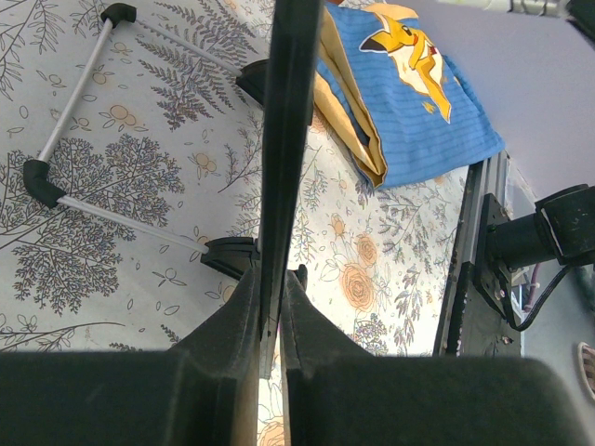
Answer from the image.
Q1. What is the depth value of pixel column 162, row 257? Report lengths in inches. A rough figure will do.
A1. Approx. 9 inches.

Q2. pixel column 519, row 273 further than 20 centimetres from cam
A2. Yes.

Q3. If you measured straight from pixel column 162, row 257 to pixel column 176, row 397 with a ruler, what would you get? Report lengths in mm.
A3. Approx. 206 millimetres.

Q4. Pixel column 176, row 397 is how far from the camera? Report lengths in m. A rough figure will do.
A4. Approx. 0.03 metres.

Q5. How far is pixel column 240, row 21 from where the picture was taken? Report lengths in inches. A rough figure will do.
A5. Approx. 14 inches.

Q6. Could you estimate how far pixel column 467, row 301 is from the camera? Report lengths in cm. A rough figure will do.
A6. Approx. 45 centimetres.

